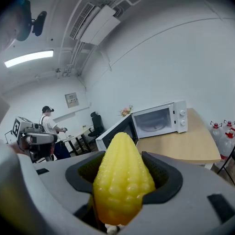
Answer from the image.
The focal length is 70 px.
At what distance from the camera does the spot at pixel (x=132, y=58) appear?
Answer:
1.10 m
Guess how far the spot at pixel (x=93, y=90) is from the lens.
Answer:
2.35 m
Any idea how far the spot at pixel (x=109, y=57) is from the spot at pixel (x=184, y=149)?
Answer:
2.17 m
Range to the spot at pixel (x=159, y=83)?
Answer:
0.98 m
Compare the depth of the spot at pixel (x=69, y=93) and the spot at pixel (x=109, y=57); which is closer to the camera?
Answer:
the spot at pixel (x=109, y=57)
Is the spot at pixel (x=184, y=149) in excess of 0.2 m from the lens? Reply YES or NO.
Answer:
YES
